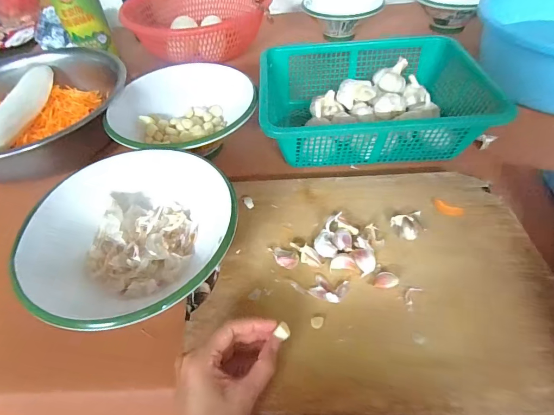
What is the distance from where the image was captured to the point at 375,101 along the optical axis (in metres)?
0.58

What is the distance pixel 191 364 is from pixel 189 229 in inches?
7.49

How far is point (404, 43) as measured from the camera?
61.1cm

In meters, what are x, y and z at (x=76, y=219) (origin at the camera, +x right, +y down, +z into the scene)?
(-0.260, 0.015, 0.426)

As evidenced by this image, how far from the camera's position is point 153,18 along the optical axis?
2.733ft

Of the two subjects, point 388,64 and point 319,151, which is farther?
point 388,64

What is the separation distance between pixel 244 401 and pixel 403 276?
0.724 feet

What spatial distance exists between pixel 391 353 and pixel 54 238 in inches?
16.17

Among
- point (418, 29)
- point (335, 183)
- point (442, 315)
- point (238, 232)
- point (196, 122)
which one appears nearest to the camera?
point (442, 315)

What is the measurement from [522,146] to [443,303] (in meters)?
0.88

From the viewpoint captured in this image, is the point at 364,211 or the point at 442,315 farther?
the point at 364,211

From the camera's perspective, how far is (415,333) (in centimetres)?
35.2

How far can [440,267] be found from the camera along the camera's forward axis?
1.302 ft

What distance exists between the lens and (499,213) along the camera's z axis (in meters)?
0.44

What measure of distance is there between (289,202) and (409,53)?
369mm

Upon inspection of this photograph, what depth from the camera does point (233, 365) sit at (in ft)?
1.04

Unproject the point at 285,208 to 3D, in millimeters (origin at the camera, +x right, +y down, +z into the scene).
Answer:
(11, 1, 469)

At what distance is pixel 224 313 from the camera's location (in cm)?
37.5

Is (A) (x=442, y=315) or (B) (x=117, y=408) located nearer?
(A) (x=442, y=315)

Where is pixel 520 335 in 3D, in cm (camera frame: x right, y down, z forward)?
(22.9, 12.1, 34.0)

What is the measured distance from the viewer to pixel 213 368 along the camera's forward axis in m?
0.28

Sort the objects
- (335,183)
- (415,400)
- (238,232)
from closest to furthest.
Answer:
1. (415,400)
2. (238,232)
3. (335,183)

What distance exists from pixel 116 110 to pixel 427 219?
487mm
